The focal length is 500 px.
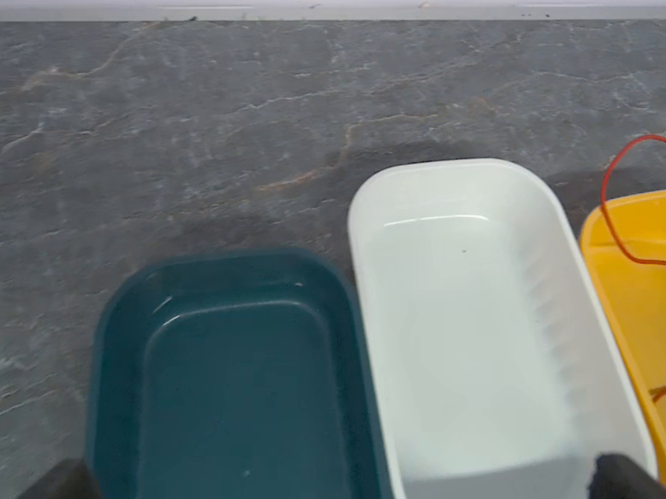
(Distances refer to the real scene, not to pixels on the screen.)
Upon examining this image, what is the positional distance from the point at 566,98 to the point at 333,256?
0.977 feet

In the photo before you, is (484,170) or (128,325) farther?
(484,170)

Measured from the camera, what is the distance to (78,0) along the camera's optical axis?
502 millimetres

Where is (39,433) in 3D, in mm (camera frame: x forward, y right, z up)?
(348, -197, -115)

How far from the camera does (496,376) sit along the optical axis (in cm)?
38.8

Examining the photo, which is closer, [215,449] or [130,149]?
[215,449]

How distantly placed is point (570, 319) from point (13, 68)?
1.722ft

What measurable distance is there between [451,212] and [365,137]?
0.344 ft

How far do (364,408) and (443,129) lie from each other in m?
0.272

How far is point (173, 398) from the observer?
0.359m

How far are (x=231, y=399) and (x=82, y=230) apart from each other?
178 millimetres

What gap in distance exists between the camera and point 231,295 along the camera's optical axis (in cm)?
38.5

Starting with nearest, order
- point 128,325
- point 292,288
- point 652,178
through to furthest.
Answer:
point 128,325
point 292,288
point 652,178

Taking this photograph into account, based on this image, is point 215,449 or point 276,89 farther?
point 276,89

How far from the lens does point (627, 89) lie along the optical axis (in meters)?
0.519

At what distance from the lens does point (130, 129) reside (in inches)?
17.55

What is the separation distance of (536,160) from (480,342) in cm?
18.3

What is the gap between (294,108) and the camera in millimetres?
471

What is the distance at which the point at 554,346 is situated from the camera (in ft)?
1.274

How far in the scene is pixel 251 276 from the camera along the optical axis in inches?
14.60

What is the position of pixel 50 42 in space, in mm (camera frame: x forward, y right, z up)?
(476, -275, 190)

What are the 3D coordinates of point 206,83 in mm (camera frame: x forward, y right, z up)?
(473, -121, 150)

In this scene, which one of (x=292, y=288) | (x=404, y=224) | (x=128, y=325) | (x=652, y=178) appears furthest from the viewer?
(x=652, y=178)
